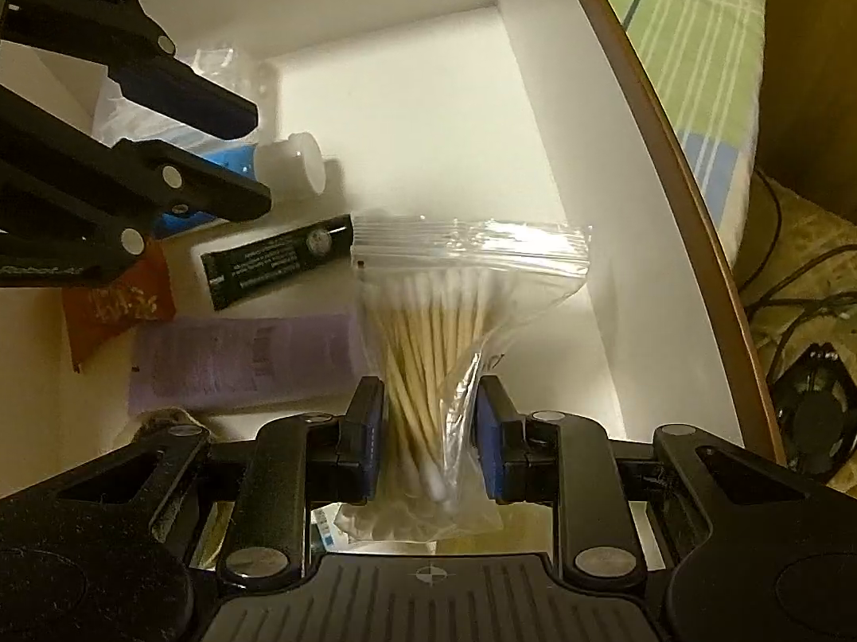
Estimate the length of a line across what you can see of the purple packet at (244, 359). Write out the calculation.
Real span ≈ 3.5 cm
Opposite edges: (243, 319), (246, 411)
Apparent span = √((246 − 243)² + (411 − 319)²) = 92 px
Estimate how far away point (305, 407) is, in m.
0.217
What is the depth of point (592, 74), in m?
0.158
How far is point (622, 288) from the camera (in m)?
0.176
